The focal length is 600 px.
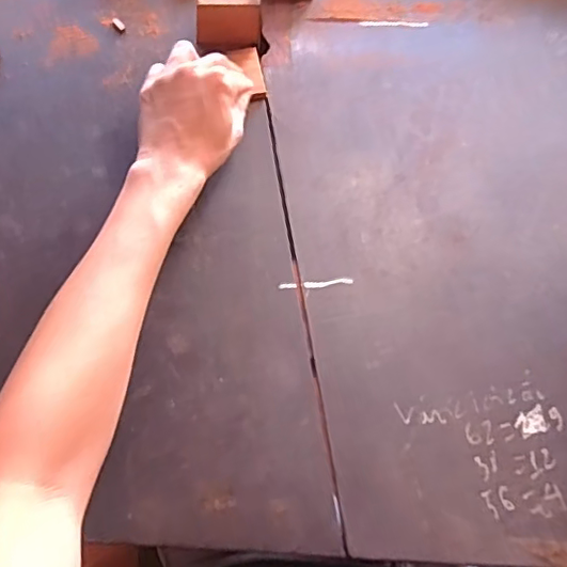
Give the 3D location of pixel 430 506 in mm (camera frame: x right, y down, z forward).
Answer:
(92, 140, 451)

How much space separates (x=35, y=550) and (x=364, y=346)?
261 mm

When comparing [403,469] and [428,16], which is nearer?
[403,469]

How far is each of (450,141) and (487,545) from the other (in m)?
0.30

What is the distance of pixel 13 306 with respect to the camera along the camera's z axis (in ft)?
1.51

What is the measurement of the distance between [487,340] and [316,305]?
0.13m

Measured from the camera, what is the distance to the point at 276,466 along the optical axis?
17.71 inches

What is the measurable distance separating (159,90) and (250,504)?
30.6 centimetres

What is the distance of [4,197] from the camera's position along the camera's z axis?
485mm

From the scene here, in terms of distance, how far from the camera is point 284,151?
20.73 inches

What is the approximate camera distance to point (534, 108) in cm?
55.7

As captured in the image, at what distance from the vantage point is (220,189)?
1.660ft

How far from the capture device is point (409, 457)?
1.508 ft

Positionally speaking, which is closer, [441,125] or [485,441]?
[485,441]

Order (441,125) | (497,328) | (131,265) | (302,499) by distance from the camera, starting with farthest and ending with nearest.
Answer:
(441,125)
(497,328)
(302,499)
(131,265)

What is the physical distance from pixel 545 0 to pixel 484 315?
13.72 inches

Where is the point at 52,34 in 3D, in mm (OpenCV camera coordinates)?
(-233, -250, 541)

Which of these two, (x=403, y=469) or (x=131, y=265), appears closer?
(x=131, y=265)

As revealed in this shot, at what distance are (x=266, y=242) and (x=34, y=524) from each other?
0.867 feet

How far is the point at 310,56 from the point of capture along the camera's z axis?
1.838 ft

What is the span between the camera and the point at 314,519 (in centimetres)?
44.2

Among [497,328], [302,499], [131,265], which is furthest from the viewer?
[497,328]

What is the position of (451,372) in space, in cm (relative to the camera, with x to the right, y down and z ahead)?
(11.7, 5.8, 47.8)
